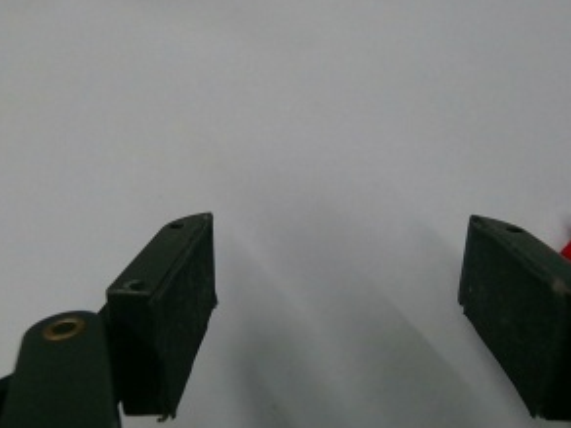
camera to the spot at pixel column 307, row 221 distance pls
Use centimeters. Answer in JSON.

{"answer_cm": 13.8}

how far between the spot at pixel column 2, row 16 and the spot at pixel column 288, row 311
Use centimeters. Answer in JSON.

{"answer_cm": 21.2}

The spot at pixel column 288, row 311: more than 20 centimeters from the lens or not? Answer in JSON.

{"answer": false}

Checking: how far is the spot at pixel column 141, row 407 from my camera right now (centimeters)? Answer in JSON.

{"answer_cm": 7.1}

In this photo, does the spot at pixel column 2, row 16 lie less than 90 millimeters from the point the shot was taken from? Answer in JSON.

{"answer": false}

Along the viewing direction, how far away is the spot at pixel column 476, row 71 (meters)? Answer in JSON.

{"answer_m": 0.174}

